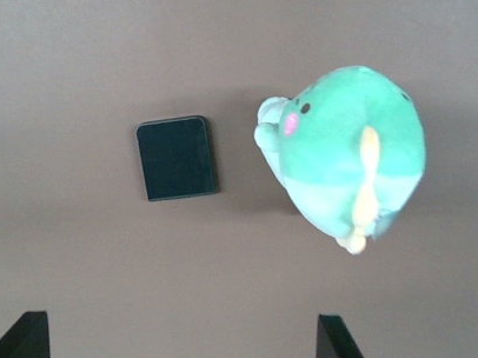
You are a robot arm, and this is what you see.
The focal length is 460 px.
- The distance from the gripper fingertips to the plush dinosaur is what? Measure in centimeters. Reply in plain English.
- 17.7 cm in a straight line.
